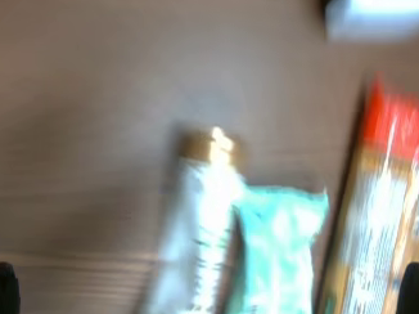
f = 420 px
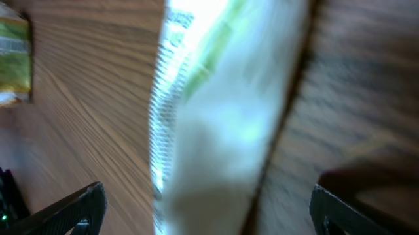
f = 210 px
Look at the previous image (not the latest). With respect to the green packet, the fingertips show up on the left side of the frame.
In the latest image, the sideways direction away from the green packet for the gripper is right.
